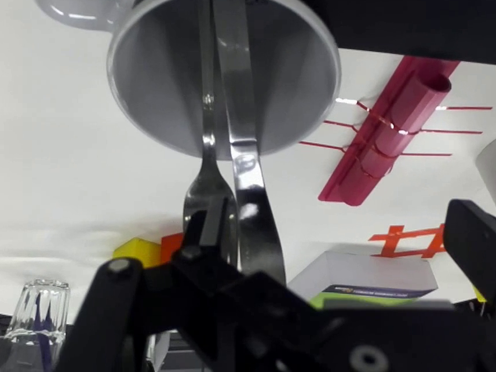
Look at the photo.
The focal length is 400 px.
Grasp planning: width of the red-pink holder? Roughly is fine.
4 cm.
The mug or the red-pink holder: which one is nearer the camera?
The mug.
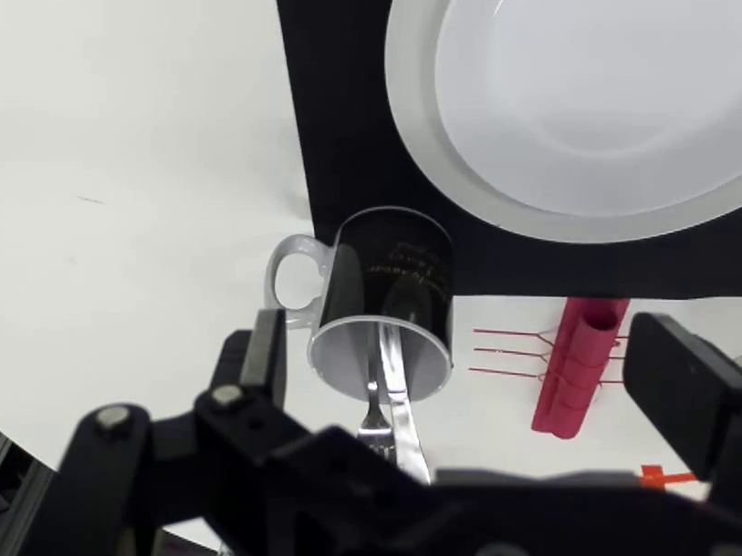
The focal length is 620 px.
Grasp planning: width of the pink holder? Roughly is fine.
4 cm.
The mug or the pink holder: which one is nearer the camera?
The mug.
